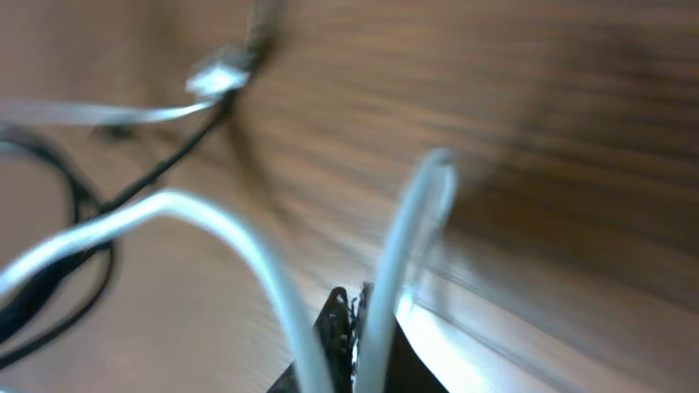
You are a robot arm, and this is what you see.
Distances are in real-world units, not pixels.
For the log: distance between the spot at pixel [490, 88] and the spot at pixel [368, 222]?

Going straight from the spot at pixel [490, 88] to the spot at pixel [368, 222] covers 65 mm.

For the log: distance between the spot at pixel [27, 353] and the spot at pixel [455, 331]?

Going straight from the spot at pixel [27, 353] to the spot at pixel [455, 331] covers 345 mm.

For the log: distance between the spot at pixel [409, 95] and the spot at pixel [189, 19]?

Going straight from the spot at pixel [409, 95] to the spot at pixel [189, 19] covers 130 mm.

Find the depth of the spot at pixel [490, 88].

The depth of the spot at pixel [490, 88] is 118 mm.

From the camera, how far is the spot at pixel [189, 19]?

The depth of the spot at pixel [189, 19] is 184 mm.

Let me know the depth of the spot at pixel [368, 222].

The camera is separated from the spot at pixel [368, 222] by 141 mm.

